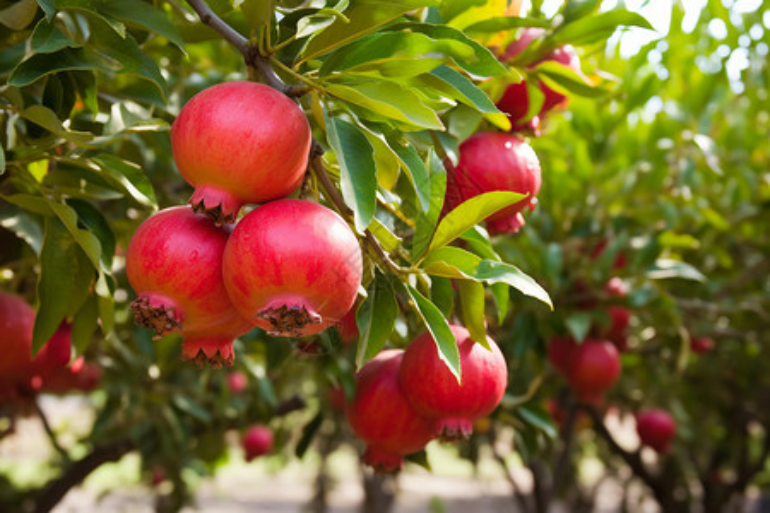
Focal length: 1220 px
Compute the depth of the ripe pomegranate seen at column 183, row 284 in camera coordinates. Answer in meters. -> 0.747 m.
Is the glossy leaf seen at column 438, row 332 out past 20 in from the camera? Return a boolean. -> True
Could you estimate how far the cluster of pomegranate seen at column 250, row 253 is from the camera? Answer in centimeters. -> 71.6 cm.
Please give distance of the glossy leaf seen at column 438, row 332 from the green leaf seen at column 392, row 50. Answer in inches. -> 7.3 in.
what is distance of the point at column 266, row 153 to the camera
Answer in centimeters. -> 72.8 cm.
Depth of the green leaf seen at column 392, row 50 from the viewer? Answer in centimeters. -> 77.4 cm.
